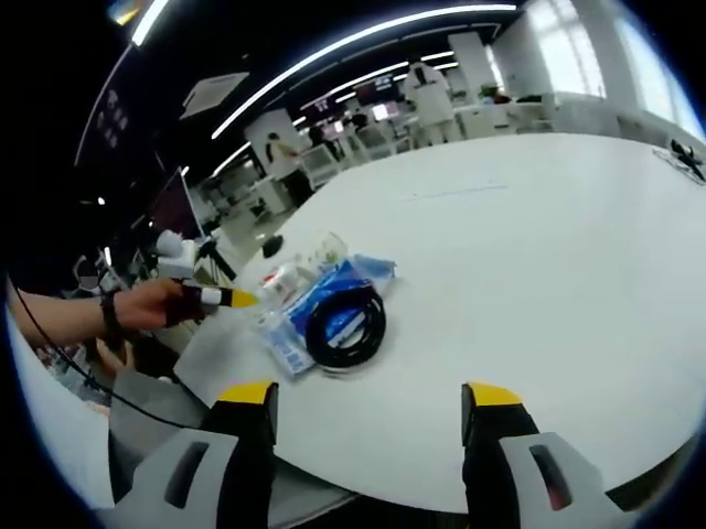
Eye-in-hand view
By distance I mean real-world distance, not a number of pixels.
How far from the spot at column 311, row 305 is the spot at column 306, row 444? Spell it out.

one hundred ninety-one millimetres

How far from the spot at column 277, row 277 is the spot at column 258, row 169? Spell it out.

four thousand eight hundred forty-nine millimetres

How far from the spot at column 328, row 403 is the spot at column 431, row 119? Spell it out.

two thousand nine hundred twelve millimetres

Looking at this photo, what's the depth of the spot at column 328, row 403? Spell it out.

two hundred thirty-six millimetres

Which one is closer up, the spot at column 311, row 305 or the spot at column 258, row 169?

the spot at column 311, row 305

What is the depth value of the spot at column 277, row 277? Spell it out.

four hundred nine millimetres

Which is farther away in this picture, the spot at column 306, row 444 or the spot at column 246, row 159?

the spot at column 246, row 159

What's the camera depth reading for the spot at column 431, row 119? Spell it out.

two thousand two hundred fifteen millimetres

